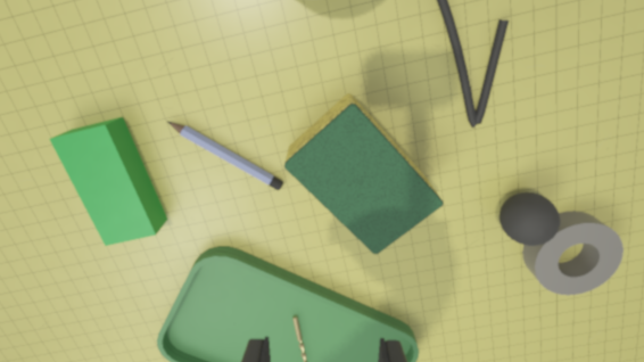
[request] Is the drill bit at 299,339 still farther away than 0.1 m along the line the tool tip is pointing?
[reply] Yes.
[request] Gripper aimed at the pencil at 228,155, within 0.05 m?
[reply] No.
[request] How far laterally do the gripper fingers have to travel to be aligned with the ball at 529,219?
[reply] From here, 0.144 m right.
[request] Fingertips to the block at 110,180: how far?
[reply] The block at 110,180 is 0.206 m away.
